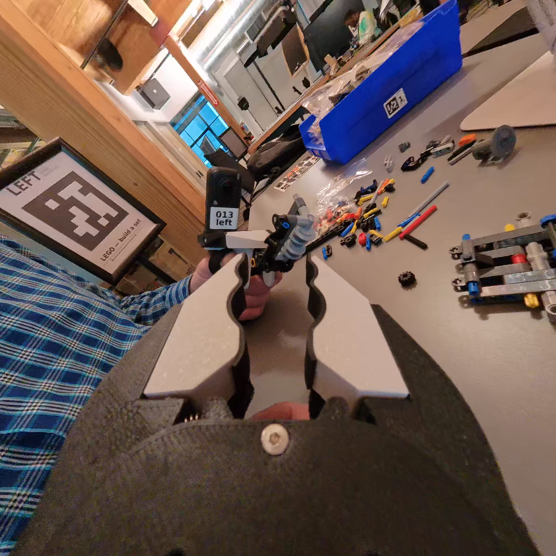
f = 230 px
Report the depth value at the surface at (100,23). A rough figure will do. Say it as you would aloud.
twelve feet
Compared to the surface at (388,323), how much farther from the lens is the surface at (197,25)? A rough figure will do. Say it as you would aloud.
fifteen feet
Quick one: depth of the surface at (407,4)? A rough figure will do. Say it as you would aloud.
sixteen feet
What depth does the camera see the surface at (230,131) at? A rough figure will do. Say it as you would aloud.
nine feet
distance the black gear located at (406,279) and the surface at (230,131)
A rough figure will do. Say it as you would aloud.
ten feet
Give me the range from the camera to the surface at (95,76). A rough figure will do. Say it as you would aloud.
twelve feet
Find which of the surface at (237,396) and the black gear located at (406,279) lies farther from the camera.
the surface at (237,396)
